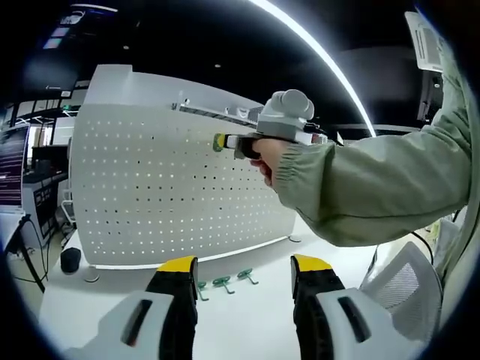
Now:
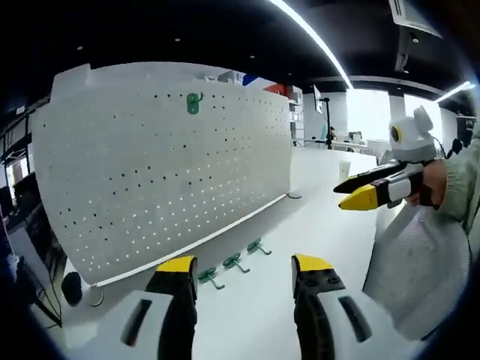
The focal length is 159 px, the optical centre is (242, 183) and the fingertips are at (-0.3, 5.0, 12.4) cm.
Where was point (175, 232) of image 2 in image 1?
[180, 246]
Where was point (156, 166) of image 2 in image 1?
[176, 188]
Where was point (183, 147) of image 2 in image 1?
[203, 178]
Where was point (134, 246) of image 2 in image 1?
[141, 246]
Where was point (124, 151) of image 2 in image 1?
[153, 169]
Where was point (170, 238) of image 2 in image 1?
[174, 250]
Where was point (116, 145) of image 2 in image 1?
[147, 162]
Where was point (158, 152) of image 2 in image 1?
[181, 177]
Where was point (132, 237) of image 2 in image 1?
[141, 239]
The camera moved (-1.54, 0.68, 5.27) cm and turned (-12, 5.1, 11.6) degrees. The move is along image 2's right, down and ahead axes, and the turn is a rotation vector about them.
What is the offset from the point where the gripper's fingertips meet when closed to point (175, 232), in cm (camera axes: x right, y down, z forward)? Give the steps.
In image 1: (180, 246)
Lens distortion: too large to triangulate
Depth by eye ≈ 30.7 cm
Right of the camera ≈ -14.3 cm
Down from the camera ≈ 10.4 cm
From the fingertips = (right, down, depth) − fingertips = (-14.3, 10.4, 30.7) − (-0.3, 5.0, 12.4) = (-14.0, 5.4, 18.3) cm
Would closing now pinch that exact spot? no
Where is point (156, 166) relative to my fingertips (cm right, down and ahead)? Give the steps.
In image 1: (176, 188)
Lens distortion: too large to triangulate
Depth by eye ≈ 25.6 cm
Right of the camera ≈ -15.6 cm
Down from the camera ≈ -3.0 cm
From the fingertips = (right, down, depth) − fingertips = (-15.6, -3.0, 25.6) − (-0.3, 5.0, 12.4) = (-15.3, -8.0, 13.2) cm
Would closing now pinch that exact spot? no
